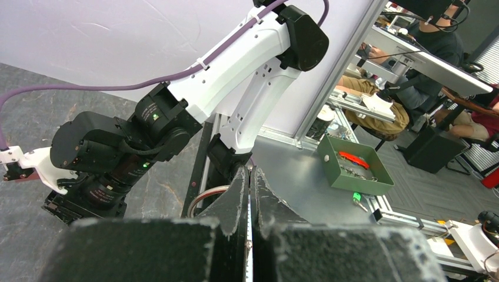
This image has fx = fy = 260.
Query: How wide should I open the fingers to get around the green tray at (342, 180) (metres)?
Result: 0.229
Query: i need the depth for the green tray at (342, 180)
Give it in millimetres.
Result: 750
